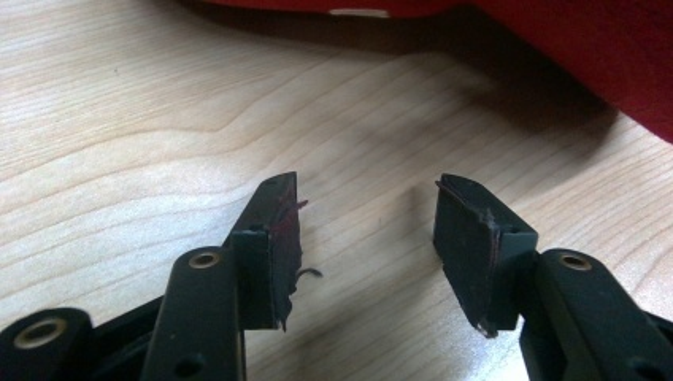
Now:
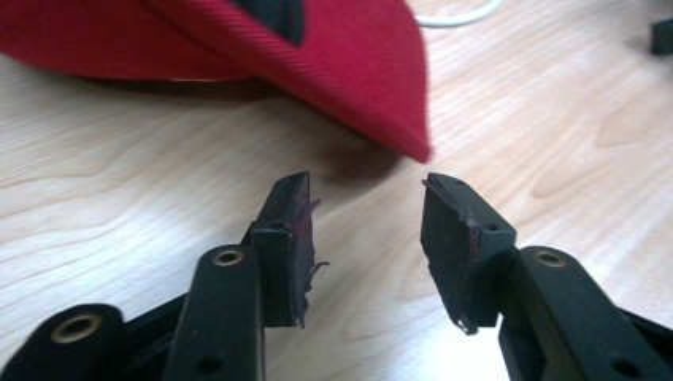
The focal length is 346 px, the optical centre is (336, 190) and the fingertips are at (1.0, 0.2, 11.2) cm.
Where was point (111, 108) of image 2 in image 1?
[236, 53]
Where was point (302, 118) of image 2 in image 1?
[466, 80]
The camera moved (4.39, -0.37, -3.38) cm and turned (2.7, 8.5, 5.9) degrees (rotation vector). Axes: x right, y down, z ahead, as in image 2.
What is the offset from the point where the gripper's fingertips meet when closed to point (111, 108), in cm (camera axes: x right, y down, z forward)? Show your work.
Match in image 1: (236, 53)
Lens distortion: small
Without the rotation = (236, 53) rotated by (-2.7, -8.5, -5.9) degrees = (166, 78)
Parallax in x = 166 - 111 = 55 px
Pixels from centre = 166 - 336 = -170 px
Depth = (focal length * move right - pixels from centre * move ahead) / parallax = (346 * 4.39 - (-170) * (-3.38)) / 55 = (1518.94 - 574.6) / 55 = 944.34 / 55 = 17.2 cm
Right of the camera = (x - centre x) * depth / focal length = (111 - 336) * 17.2 / 346 = -11.2 cm
Down from the camera = (y - centre y) * depth / focal length = (108 - 190) * 17.2 / 346 = -4.1 cm
From the fingertips = (right, down, depth) - fingertips = (-11.2, -4.1, 17.2) - (1.0, 0.2, 11.2) = (-12.2, -4.3, 6.0) cm
Between the fingers? no
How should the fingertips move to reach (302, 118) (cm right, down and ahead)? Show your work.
Match in image 1: (466, 80)
Lens distortion: small
Without the rotation = (466, 80) rotated by (-2.7, -8.5, -5.9) degrees = (399, 92)
Parallax in x = 399 - 302 = 97 px
Pixels from centre = 399 - 336 = 63 px
Depth = (focal length * move right - pixels from centre * move ahead) / parallax = (346 * 4.39 - 63 * (-3.38)) / 97 = (1518.94 - (-212.94)) / 97 = 1731.88 / 97 = 17.9 cm
Right of the camera = (x - centre x) * depth / focal length = (302 - 336) * 17.9 / 346 = -1.8 cm
Down from the camera = (y - centre y) * depth / focal length = (118 - 190) * 17.9 / 346 = -3.7 cm
From the fingertips = (right, down, depth) - fingertips = (-1.8, -3.7, 17.9) - (1.0, 0.2, 11.2) = (-2.8, -3.9, 6.7) cm
Between the fingers? no
